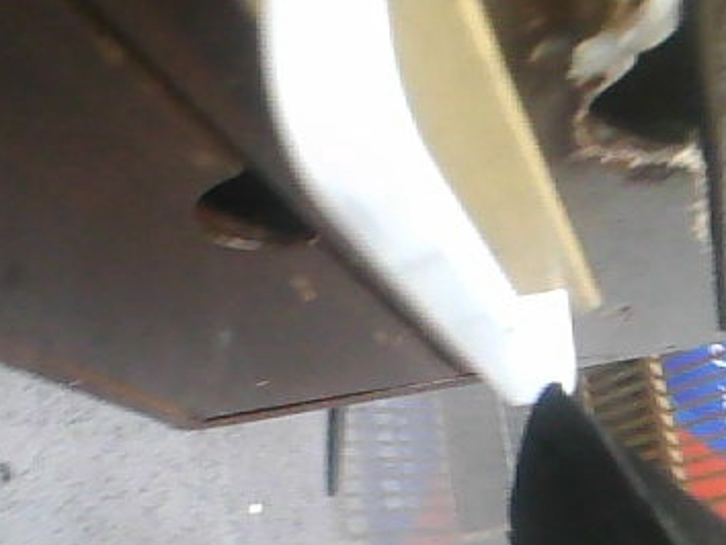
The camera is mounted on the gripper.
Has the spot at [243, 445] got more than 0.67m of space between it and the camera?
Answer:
no
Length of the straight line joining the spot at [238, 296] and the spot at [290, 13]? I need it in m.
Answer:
approx. 0.137m
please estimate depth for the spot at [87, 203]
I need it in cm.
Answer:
approx. 19.6cm
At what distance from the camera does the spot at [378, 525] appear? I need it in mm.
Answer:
approx. 594mm
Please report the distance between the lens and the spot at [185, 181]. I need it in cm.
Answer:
approx. 19.1cm
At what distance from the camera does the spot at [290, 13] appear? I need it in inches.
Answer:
approx. 4.8in
